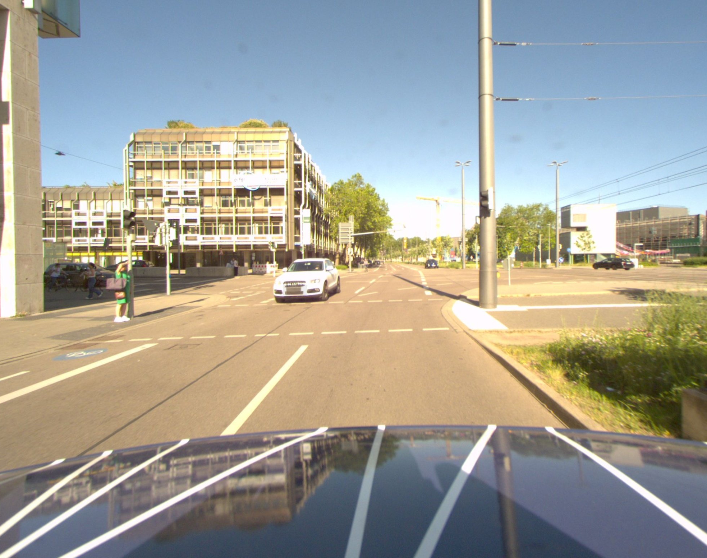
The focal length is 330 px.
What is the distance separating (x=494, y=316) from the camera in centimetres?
826

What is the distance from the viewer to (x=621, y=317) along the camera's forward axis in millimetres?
7398

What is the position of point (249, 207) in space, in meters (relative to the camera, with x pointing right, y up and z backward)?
(-16.00, 11.37, -52.38)

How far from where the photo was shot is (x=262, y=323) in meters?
9.15

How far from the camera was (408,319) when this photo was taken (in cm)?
852

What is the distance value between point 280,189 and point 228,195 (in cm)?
769

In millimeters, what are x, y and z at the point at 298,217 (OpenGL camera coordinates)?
(-7936, 9265, -49209)

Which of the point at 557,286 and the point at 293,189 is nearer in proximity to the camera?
the point at 557,286

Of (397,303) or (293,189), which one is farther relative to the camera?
(293,189)

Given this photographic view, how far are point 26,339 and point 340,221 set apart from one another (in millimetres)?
45475

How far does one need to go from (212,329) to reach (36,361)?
3.14 metres

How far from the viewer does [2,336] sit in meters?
8.65

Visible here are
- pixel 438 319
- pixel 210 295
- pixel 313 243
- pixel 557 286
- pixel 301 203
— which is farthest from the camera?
pixel 313 243

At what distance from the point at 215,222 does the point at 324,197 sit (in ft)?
76.0

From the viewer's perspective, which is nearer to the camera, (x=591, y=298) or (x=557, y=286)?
(x=591, y=298)

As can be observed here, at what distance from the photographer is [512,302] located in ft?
33.7

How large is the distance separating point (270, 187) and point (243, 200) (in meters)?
5.56

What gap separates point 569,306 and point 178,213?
5161 cm

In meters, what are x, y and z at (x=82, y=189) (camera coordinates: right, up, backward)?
(-41.91, 14.16, -54.56)

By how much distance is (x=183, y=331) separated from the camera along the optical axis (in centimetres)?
896

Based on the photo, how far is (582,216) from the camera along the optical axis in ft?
219

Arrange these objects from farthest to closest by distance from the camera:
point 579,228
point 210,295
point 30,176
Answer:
1. point 579,228
2. point 210,295
3. point 30,176

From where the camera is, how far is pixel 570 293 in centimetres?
1106
